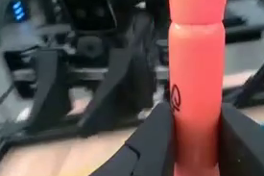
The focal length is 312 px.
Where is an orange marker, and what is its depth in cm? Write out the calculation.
Position in the image: (195, 49)
Edges: (169, 72), (223, 72)
Span in pixels = 223 - 169 = 54 px
Actual span ~ 1.6 cm
Depth = focal length * actual span / span in pixels = 312 * 1.6 / 54 = 9.2 cm
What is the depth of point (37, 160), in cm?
57.5
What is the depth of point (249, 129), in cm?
8.3
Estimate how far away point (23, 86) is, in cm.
30.6
